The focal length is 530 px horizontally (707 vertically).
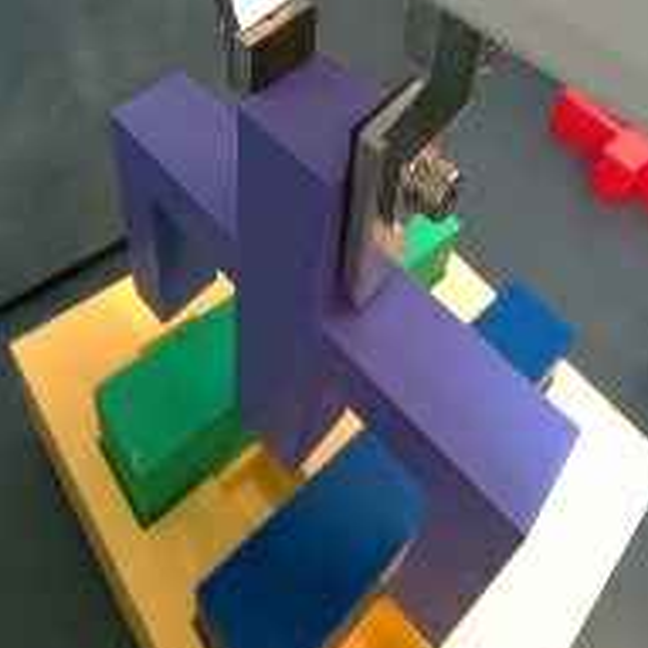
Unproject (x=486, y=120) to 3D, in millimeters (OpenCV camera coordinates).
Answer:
(159, -150, 534)

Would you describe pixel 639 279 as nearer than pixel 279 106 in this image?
No

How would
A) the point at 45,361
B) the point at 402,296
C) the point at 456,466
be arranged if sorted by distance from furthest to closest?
the point at 45,361 → the point at 402,296 → the point at 456,466

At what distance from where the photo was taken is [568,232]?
0.458m

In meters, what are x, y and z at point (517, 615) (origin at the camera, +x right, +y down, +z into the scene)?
(0.077, 0.088, 0.217)

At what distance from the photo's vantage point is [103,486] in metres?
0.213

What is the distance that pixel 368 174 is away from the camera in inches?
4.43

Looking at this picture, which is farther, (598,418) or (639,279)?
(639,279)

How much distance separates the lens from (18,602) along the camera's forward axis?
232 millimetres

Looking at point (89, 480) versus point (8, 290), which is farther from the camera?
point (8, 290)

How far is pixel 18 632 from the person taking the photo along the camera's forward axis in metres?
0.226

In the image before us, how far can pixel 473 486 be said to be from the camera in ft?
0.410

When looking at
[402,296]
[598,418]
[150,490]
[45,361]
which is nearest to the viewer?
[402,296]

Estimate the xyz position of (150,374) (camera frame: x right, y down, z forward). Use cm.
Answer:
(-7.1, 1.6, 21.3)

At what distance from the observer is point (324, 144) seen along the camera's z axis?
0.123 m

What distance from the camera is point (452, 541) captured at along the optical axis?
139 millimetres

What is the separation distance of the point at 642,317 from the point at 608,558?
228 millimetres

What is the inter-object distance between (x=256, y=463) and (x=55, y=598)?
104 millimetres

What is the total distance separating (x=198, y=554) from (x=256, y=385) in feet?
0.214

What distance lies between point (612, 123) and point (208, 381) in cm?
45.3

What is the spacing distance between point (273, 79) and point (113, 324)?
16.0 centimetres

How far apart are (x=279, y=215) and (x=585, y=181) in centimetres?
45.6

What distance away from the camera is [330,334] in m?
0.139
